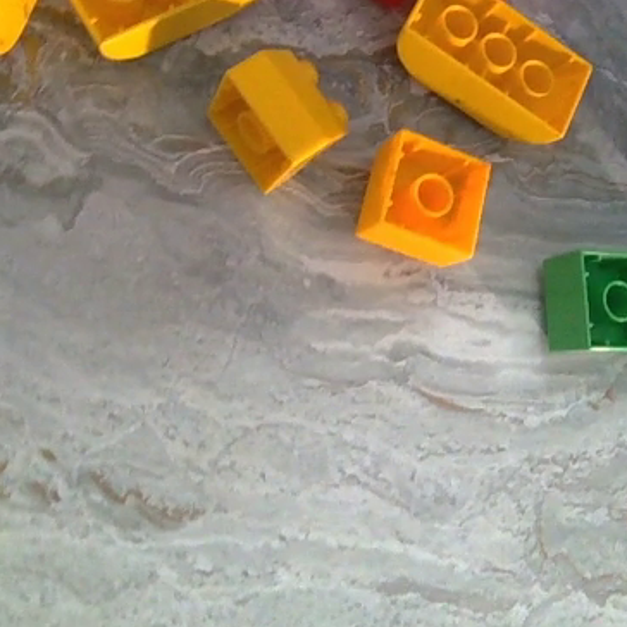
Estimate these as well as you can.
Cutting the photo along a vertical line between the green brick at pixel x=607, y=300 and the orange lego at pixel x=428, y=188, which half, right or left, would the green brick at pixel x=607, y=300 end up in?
Right
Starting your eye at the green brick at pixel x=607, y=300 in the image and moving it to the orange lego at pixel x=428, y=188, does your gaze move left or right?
Left
